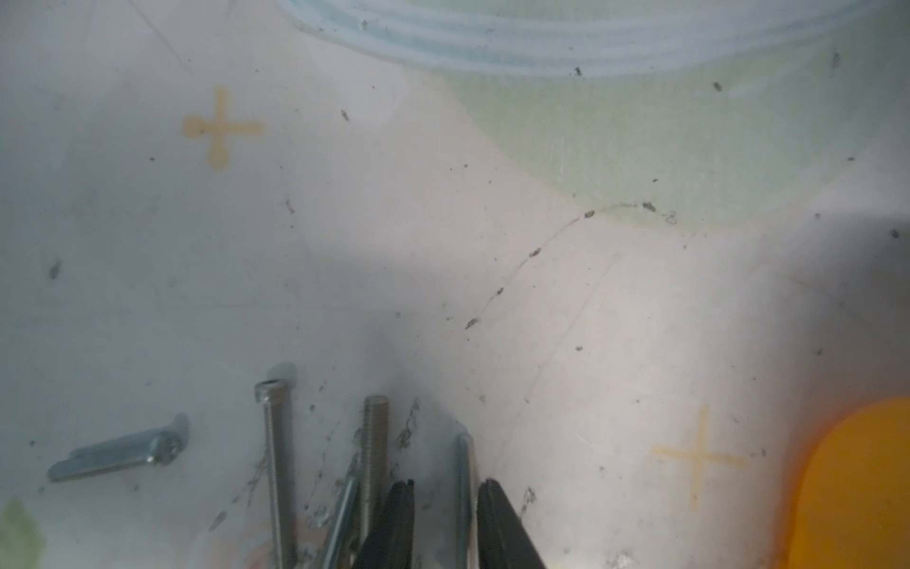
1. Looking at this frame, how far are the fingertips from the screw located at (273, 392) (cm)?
The screw located at (273, 392) is 5.7 centimeters away.
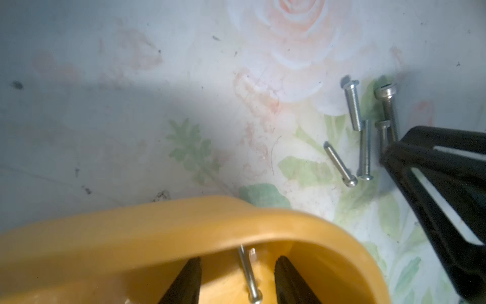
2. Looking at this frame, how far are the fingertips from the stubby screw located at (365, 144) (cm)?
The stubby screw located at (365, 144) is 12.2 centimeters away.
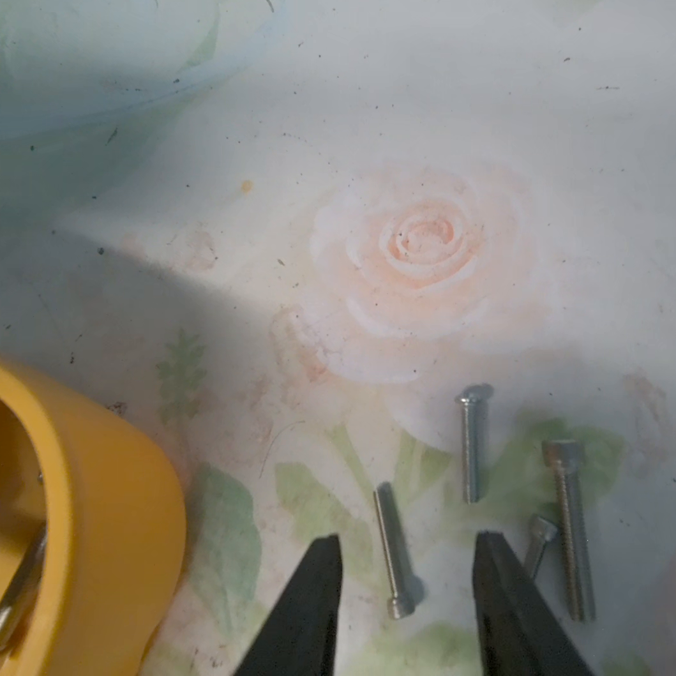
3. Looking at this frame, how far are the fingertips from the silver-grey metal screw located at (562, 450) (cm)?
The silver-grey metal screw located at (562, 450) is 7.2 centimeters away.
